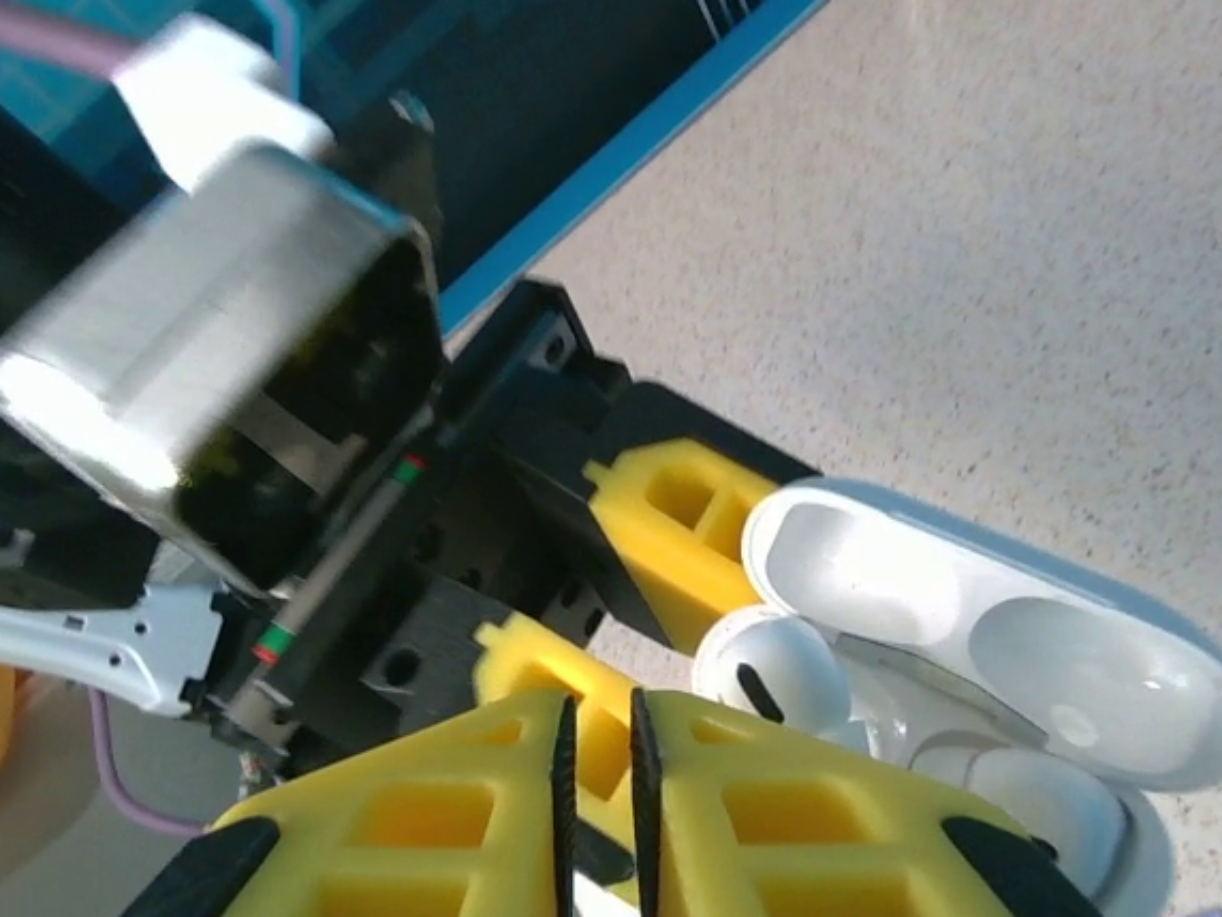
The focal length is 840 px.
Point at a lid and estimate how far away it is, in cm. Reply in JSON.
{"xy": [1131, 693], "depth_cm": 9.7}
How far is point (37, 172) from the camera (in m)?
0.15
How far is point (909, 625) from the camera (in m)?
0.11
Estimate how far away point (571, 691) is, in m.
0.12
